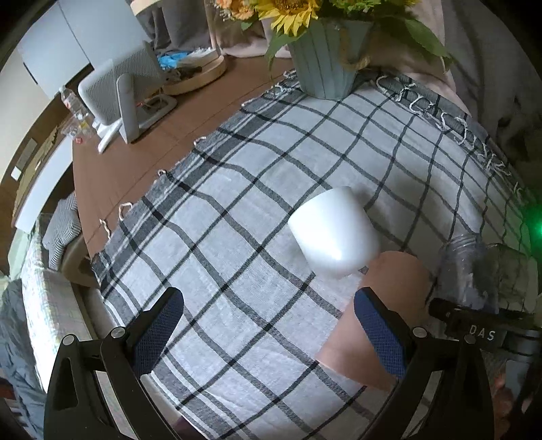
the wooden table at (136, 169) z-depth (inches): 11.8
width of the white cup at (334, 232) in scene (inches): 2.5
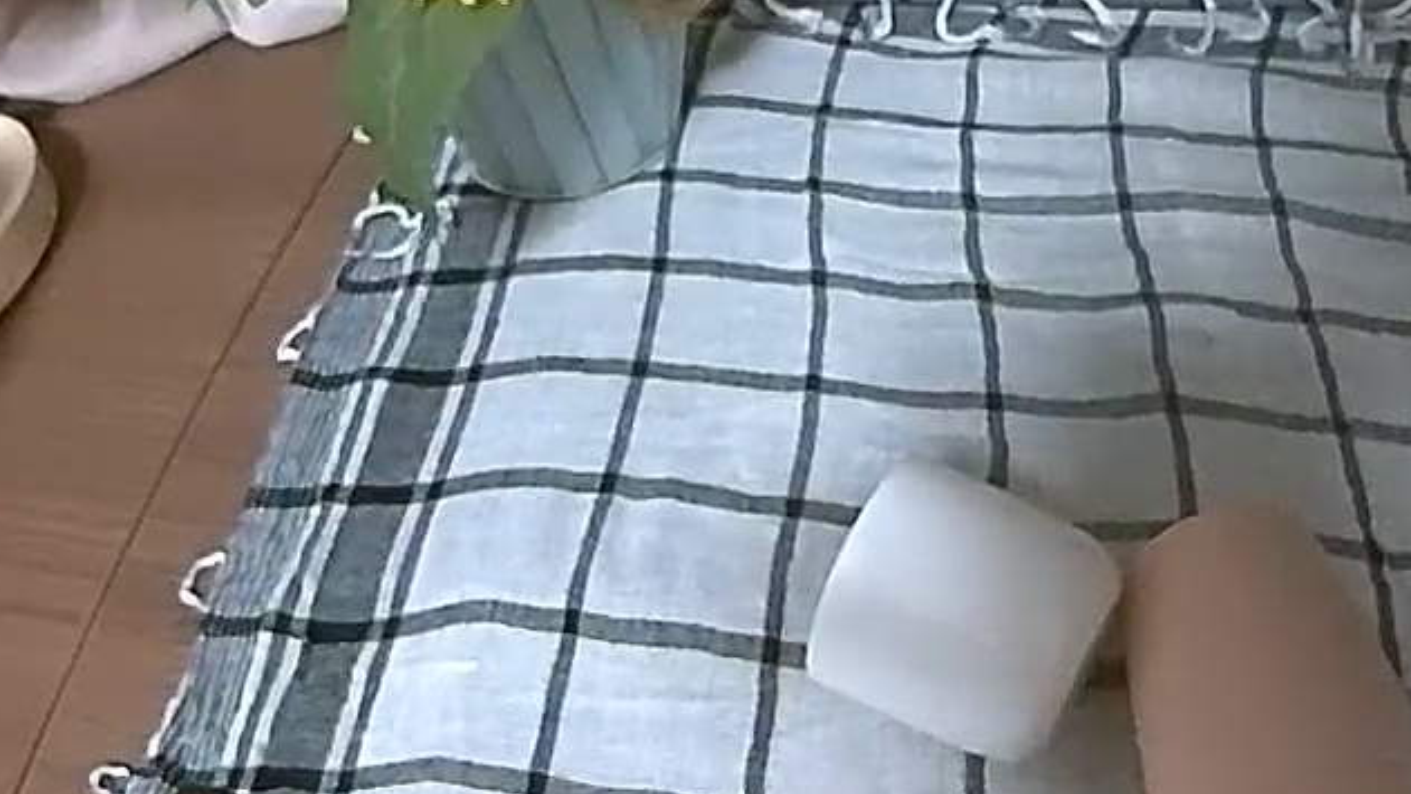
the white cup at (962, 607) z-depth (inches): 12.9
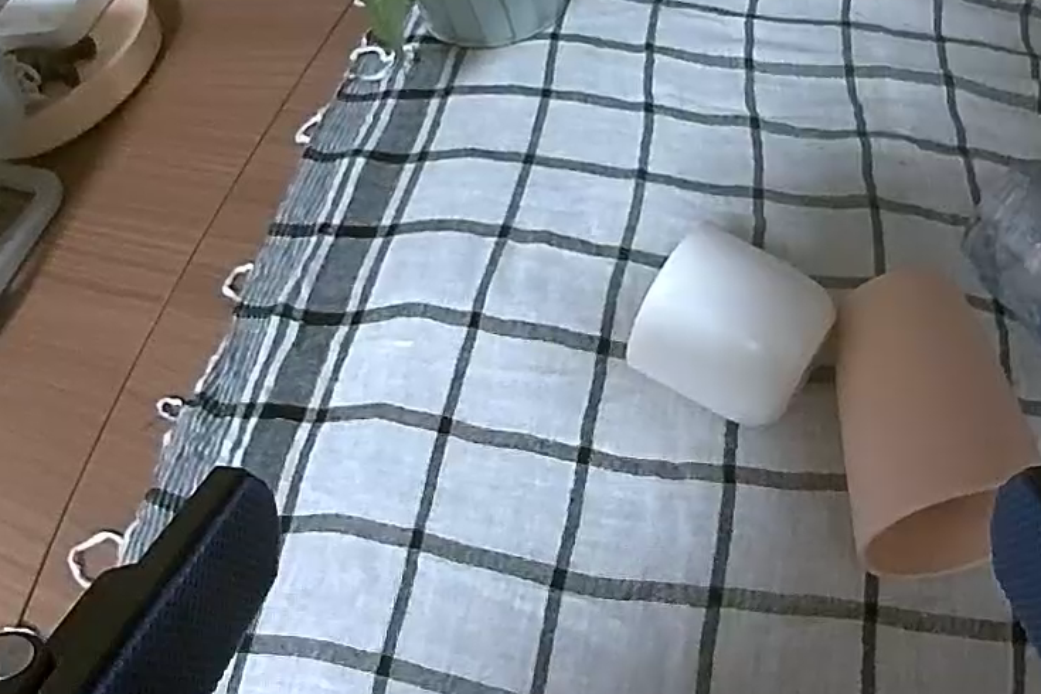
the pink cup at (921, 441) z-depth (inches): 10.8
